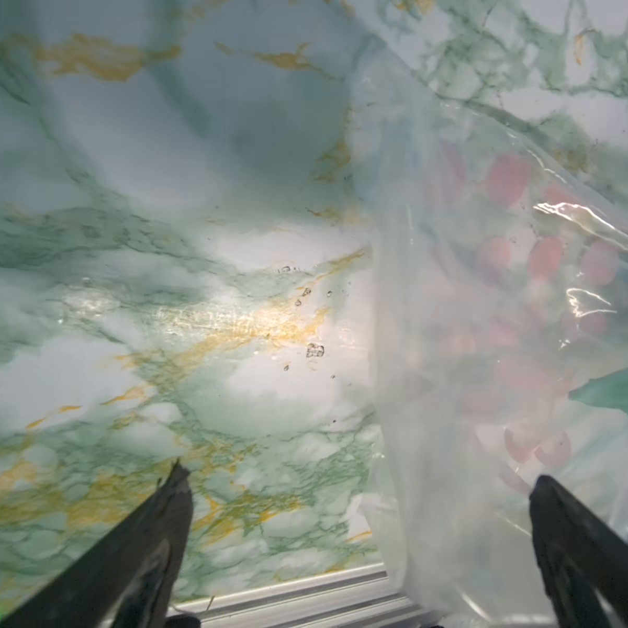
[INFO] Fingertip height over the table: 0.082 metres
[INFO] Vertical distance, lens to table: 0.143 metres
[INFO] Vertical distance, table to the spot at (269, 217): 0.000 metres
